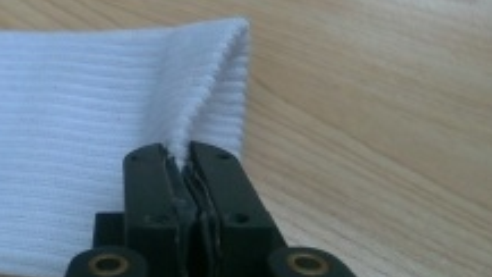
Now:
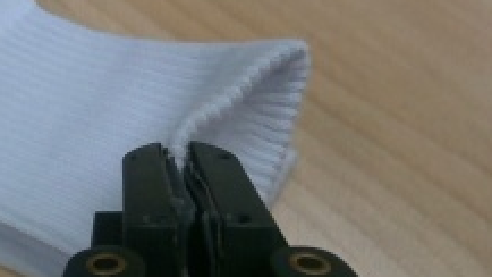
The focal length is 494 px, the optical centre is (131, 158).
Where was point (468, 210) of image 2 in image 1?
out of view
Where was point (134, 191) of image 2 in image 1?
on the gripper
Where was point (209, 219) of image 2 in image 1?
on the gripper
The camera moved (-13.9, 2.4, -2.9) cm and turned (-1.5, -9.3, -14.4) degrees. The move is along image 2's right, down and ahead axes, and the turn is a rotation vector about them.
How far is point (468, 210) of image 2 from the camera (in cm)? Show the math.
Match in image 1: out of view, so can't triangulate
Depth by eye ≈ 14.8 cm
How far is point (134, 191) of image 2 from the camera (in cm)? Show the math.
Match in image 1: it moves with the camera, so can't triangulate
Depth by eye ≈ 8.6 cm
